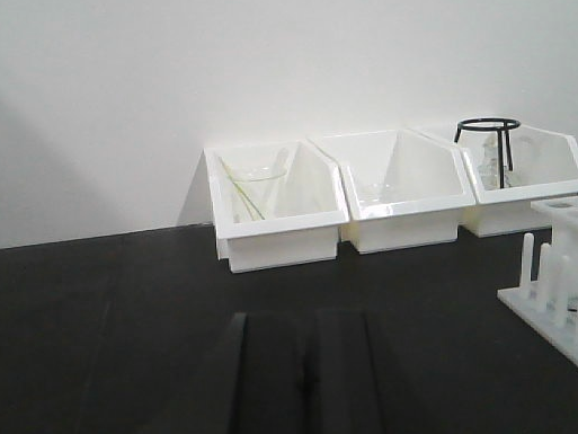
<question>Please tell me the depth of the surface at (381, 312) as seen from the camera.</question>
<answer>54.0 cm</answer>
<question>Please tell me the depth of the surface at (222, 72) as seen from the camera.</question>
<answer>79.1 cm</answer>
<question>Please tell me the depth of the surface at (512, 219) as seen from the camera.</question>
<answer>70.2 cm</answer>
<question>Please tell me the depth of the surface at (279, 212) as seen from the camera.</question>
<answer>79.1 cm</answer>
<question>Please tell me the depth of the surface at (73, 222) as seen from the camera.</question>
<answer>81.8 cm</answer>
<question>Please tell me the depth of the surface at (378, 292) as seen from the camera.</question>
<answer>58.1 cm</answer>
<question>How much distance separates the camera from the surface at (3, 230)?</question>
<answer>80.3 cm</answer>
